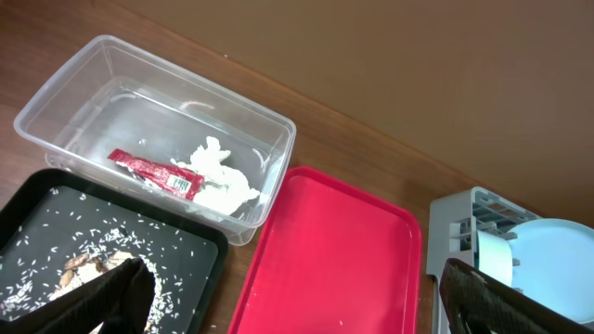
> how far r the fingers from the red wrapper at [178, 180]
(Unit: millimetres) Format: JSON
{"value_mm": 390}
